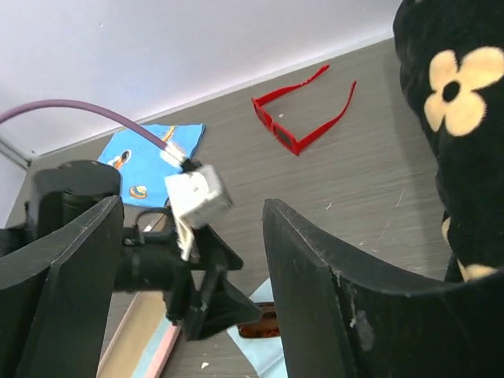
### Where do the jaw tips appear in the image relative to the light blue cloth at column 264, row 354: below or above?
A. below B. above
B. above

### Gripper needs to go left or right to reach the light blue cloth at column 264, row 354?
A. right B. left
A. right

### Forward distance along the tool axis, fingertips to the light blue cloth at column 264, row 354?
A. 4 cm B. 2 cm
A. 4 cm

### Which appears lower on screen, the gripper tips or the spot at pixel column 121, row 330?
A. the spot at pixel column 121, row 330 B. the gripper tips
A. the spot at pixel column 121, row 330

